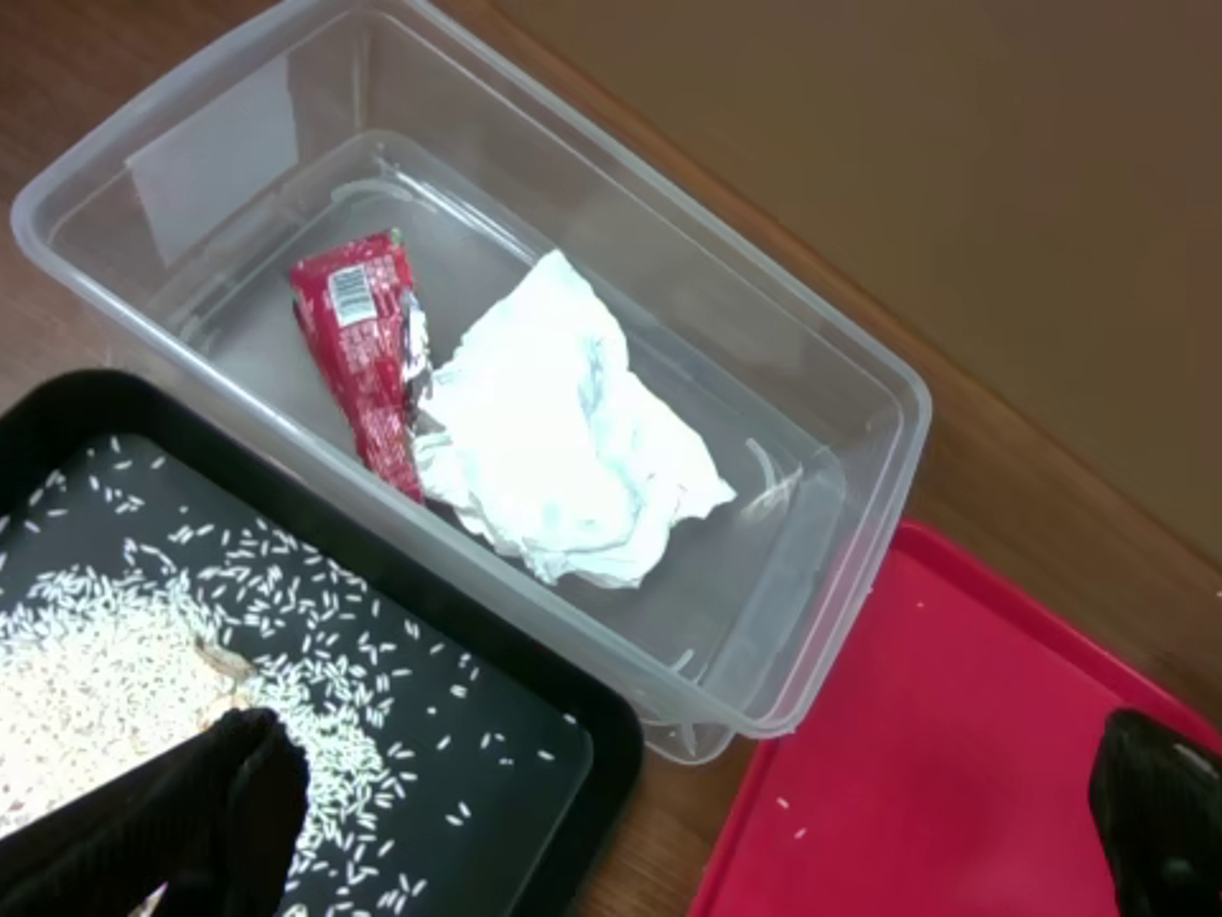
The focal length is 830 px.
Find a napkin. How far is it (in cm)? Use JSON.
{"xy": [558, 421], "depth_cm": 38.1}
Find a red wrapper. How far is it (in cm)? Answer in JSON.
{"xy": [362, 345], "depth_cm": 36.3}
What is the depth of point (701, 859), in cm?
37.2
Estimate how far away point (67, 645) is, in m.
0.307
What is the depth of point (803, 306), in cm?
37.6
